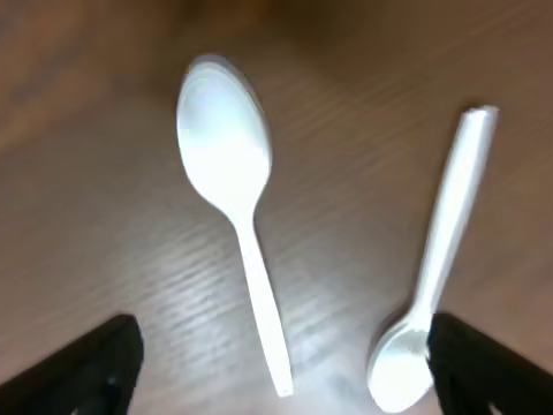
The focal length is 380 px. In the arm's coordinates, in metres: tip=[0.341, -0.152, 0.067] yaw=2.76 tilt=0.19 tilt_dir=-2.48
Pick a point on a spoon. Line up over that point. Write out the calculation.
Spoon: pixel (400, 376)
Where the gripper would land: (262, 238)
Offset right in the picture ≈ 0.073 m
Offset up in the picture ≈ -0.079 m
Picture right, in the arm's axes = (cos(yaw), sin(yaw)) = (cos(2.76), sin(2.76)) = (-0.928, 0.372)
Picture up, in the arm's axes = (-sin(yaw), cos(yaw)) = (-0.372, -0.928)
Move = offset right × picture right + offset up × picture up = 0.073 × (-0.928, 0.372) + (-0.079) × (-0.372, -0.928) = (-0.038, 0.100) m
New position = tip + move = (0.341, -0.152) + (-0.038, 0.100) = (0.303, -0.052) m
Length of the move = √((-0.038)² + 0.100²) = 0.107 m
Lined up before moving (within 0.02 m)? 0.107 ≥ 0.02, so no
